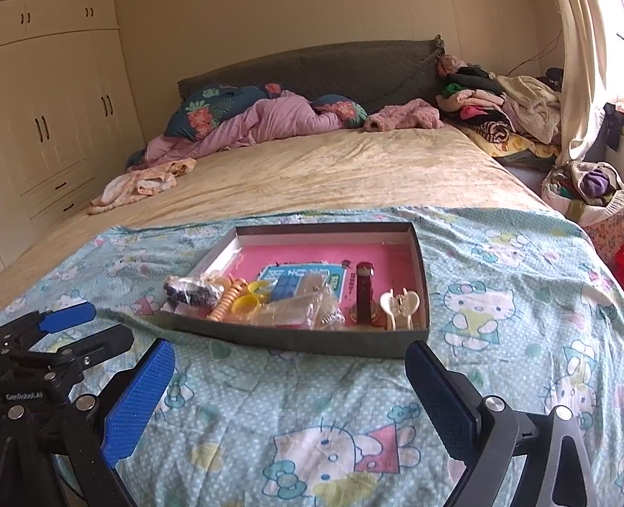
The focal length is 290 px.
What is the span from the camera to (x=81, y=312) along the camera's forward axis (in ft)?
0.638

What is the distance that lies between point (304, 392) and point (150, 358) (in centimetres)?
19.3

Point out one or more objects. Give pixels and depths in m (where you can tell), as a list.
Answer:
- bed [330, 172]: 0.802 m
- shallow dark box [306, 337]: 0.267 m
- Hello Kitty sheet [502, 312]: 0.276 m
- brown watch [365, 295]: 0.267 m
- blue clip [285, 288]: 0.338 m
- basket [591, 200]

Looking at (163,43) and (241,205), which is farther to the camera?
(163,43)

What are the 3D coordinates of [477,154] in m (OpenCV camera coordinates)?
(0.590, -0.351, 0.852)

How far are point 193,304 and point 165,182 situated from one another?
3.101ft

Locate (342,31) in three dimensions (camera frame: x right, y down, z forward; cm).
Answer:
(27.3, -171.6, 172.7)

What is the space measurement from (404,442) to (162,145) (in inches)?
65.13

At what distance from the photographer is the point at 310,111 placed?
1482 millimetres

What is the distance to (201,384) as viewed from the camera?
26.0 centimetres

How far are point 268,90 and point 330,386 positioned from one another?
6.383ft

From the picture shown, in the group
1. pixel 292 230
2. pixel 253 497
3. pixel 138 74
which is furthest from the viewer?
pixel 138 74

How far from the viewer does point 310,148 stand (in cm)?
118.0

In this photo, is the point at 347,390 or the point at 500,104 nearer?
the point at 347,390

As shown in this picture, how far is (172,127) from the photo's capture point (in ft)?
4.339

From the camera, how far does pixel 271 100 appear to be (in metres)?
1.473

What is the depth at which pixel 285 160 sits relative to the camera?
1.042m

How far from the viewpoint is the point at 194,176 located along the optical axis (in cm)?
111.0
